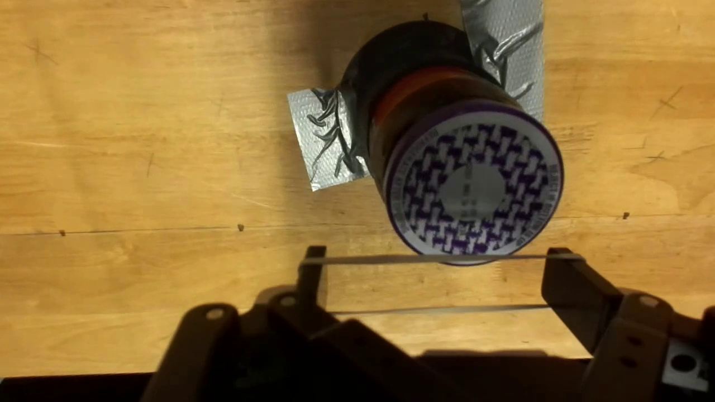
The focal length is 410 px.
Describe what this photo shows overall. A jar with a purple and white patterned lid sits in a black round holder on a light wooden surface, with silver tape stuck beside the holder. Black gripper fingers reach in from the bottom of the view, with two thin grey strands stretched between them.
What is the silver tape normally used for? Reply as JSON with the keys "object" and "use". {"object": "silver tape", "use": "sticking things together or holding them in place"}
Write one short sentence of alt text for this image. A black gripper in front of a lidded jar on a wooden surface.
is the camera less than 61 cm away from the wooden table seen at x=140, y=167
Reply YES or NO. YES
